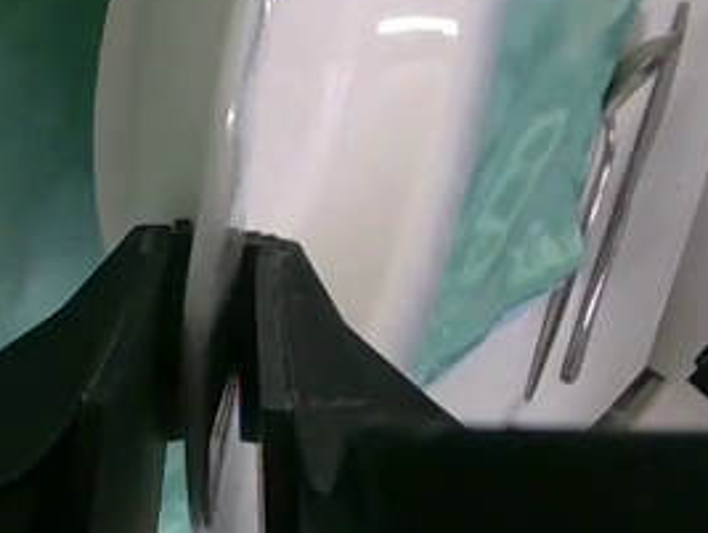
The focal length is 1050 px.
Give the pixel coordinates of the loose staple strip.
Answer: no loose staple strip in view
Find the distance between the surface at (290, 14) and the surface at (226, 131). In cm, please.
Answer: 10.7cm
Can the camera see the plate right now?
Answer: yes
